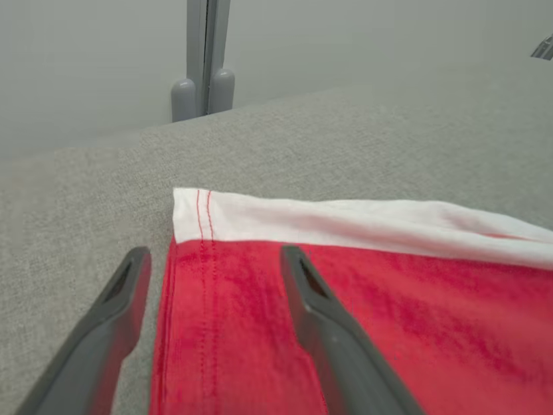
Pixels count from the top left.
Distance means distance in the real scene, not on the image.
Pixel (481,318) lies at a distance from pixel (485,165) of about 142 millimetres.
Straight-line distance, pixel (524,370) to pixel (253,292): 112 millimetres.
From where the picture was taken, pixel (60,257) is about 138 millimetres away.
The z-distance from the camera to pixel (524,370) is 137 millimetres.
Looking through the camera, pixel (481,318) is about 149 millimetres away.
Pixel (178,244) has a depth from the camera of 146 millimetres.
